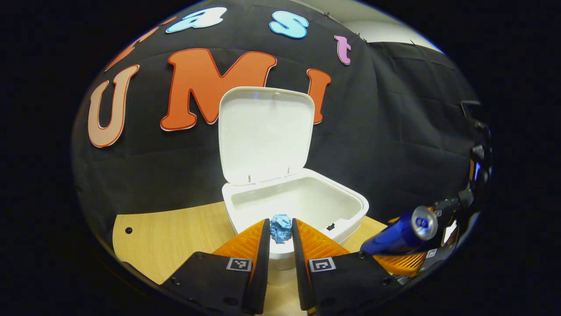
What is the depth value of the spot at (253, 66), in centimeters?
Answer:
41.0 centimeters.
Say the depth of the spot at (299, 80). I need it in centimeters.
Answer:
55.1 centimeters.
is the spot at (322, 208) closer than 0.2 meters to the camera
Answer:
No.
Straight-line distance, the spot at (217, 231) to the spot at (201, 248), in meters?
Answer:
0.109 meters.
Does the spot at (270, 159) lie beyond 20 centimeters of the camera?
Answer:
Yes.
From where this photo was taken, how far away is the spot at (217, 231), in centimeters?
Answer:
42.6 centimeters.
